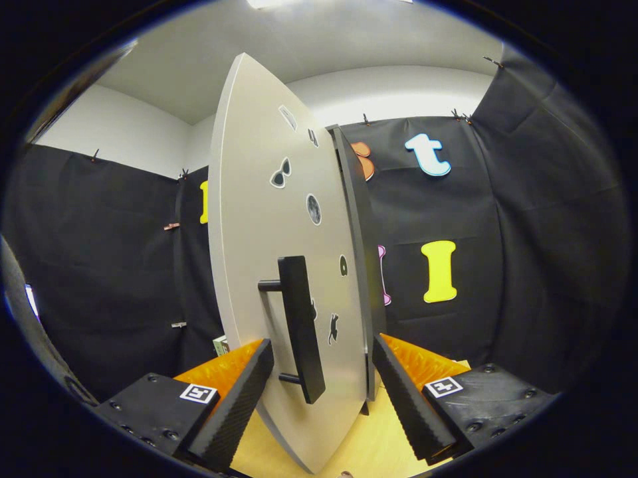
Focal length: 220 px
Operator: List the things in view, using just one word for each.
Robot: Gripper, door, handle, stickers, letters, curtains, clips, table, ceiling
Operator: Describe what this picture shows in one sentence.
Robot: A wide-angle view from a gripper shows its two fingers in front of a pale door with a black handle and stickers, with black sheets and colourful letter cutouts hanging on the walls behind.
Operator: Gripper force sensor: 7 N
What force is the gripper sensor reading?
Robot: It reads 7 N.
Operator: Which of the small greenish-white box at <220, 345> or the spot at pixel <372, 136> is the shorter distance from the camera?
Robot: the small greenish-white box at <220, 345>
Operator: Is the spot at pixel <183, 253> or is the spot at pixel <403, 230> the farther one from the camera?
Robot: the spot at pixel <183, 253>
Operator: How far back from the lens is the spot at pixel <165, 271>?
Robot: ~111.9 centimetres
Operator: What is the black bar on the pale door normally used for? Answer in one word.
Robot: Pulling
